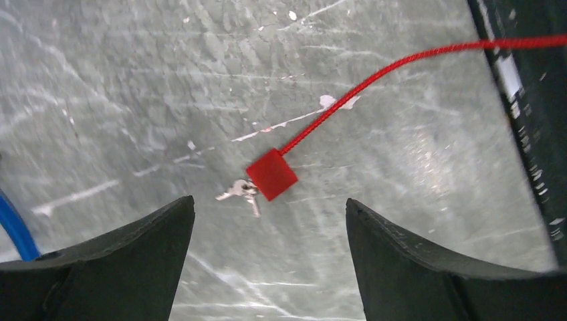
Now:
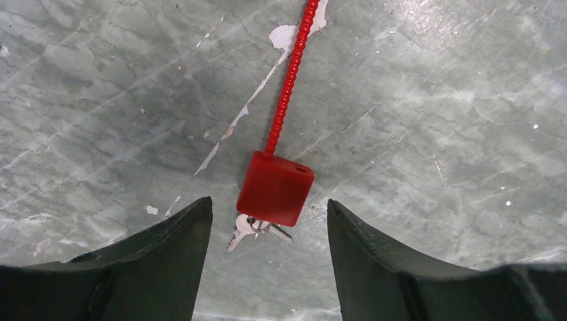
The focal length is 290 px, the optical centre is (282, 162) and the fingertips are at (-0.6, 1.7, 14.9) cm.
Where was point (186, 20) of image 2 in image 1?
[285, 64]
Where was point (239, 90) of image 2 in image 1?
[287, 112]
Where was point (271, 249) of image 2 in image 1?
[242, 214]
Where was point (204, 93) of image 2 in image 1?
[269, 102]
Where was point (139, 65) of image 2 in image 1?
[246, 68]
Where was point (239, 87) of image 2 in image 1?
[288, 110]
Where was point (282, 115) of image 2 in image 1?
[302, 137]
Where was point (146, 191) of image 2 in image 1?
[197, 133]
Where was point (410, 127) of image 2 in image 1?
[365, 189]
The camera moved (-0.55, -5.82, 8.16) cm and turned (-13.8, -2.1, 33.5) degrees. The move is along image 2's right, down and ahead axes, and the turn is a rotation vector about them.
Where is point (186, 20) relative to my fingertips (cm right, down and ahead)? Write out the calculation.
Same point in image 1: (285, 64)
Lens distortion: small
With the camera's turn undone = (285, 64) rotated by (13.8, 2.1, -33.5) degrees = (214, -4)
Disparity in x = 214 - 186 = 28 px
Pixels from centre = 214 - 282 = -68 px
Depth = (focal length × move right - pixels from centre × move ahead) / disparity = (290 × (-0.55) - (-68) × 8.16) / 28 = (-159.5 - (-554.88)) / 28 = 395.38 / 28 = 14.1 cm
Right of the camera = (x - centre x) × depth / focal length = (186 - 282) × 14.1 / 290 = -4.7 cm
Down from the camera = (y - centre y) × depth / focal length = (20 - 162) × 14.1 / 290 = -6.9 cm
From the fingertips = (right, down, depth) - fingertips = (-4.7, -6.9, 14.1) - (-0.6, 1.7, 14.9) = (-4.1, -8.6, -0.8) cm
Between the fingers? no
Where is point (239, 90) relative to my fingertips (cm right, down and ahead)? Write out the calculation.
Same point in image 1: (287, 112)
Lens distortion: small
With the camera's turn undone = (287, 112) rotated by (13.8, 2.1, -33.5) degrees = (246, 43)
Disparity in y = 43 - 90 = -47 px
Pixels from centre = 43 - 162 = -119 px
Depth = (focal length × move down - pixels from centre × move ahead) / disparity = (290 × (-5.82) - (-119) × 8.16) / (-47) = (-1687.8 - (-971.04)) / (-47) = -716.76 / (-47) = 15.3 cm
Right of the camera = (x - centre x) × depth / focal length = (239 - 282) × 15.3 / 290 = -2.3 cm
Down from the camera = (y - centre y) × depth / focal length = (90 - 162) × 15.3 / 290 = -3.8 cm
From the fingertips = (right, down, depth) - fingertips = (-2.3, -3.8, 15.3) - (-0.6, 1.7, 14.9) = (-1.7, -5.5, 0.4) cm
Between the fingers? no
